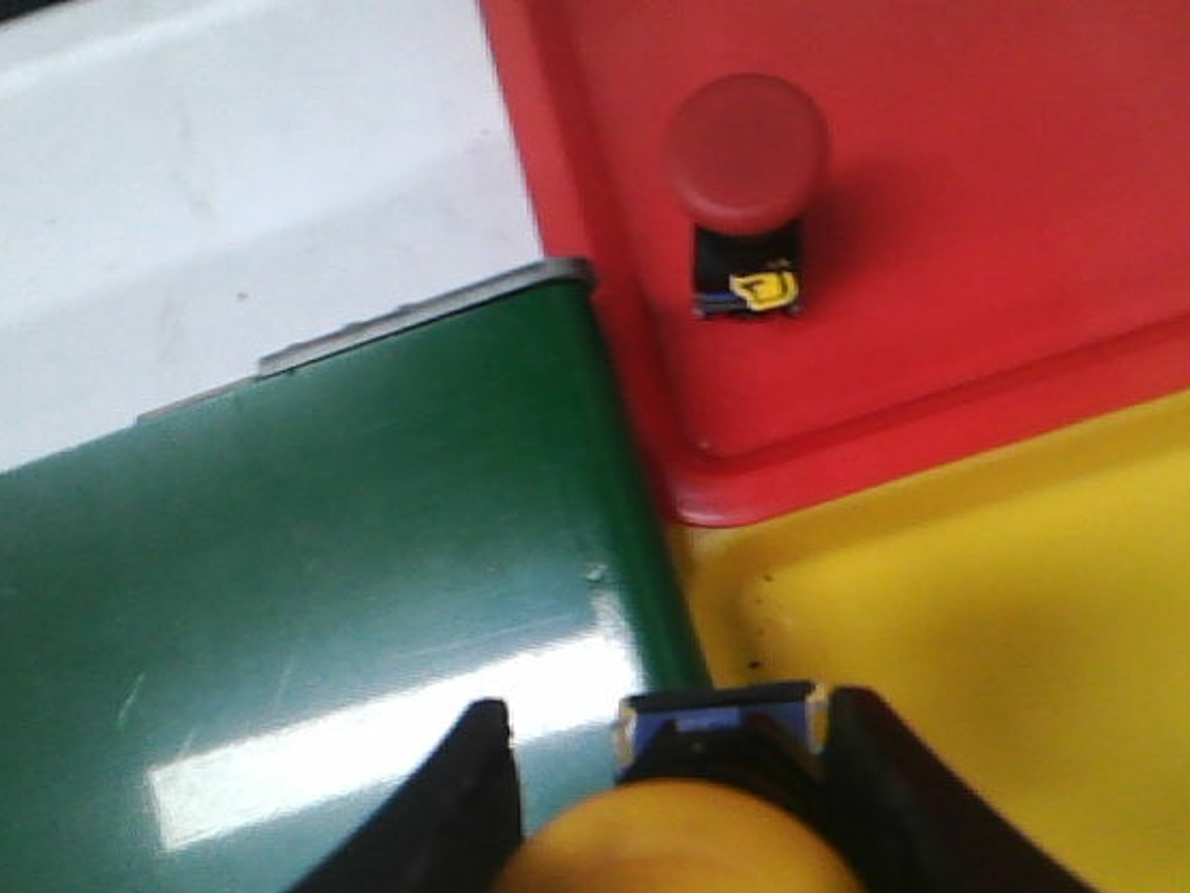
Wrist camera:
How far off is the red tray at pixel column 1084, row 213 from whoever took this picture? I need it in cm. Round it. Just the number.
31
how far apart the yellow tray at pixel column 1103, row 609 and the red button at pixel column 745, row 138
I need it in cm. Round it. Just the number.
16
Please check if the red button's width goes beyond 5 cm.
No
Report the depth value at the red button. I need it in cm. Round it. Just the number.
24
